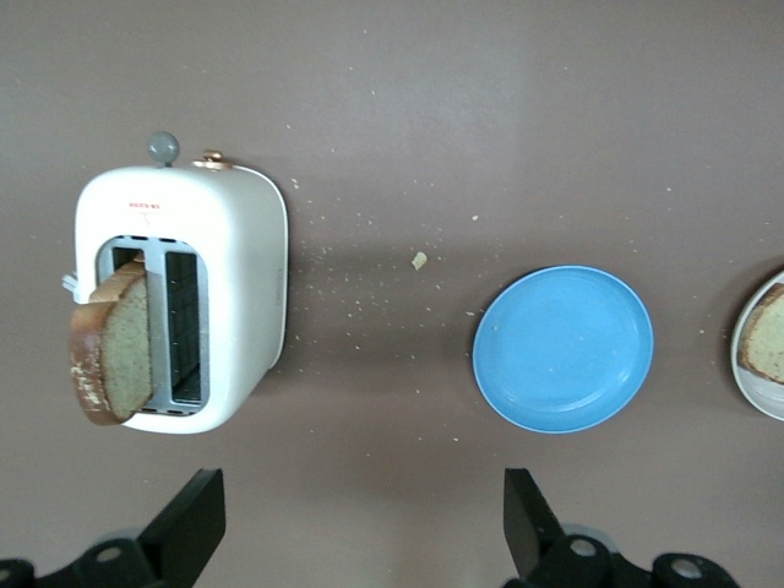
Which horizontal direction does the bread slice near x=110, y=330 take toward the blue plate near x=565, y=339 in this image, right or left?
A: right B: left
A
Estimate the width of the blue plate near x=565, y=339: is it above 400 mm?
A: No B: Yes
A
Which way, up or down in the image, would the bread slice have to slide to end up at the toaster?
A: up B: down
A
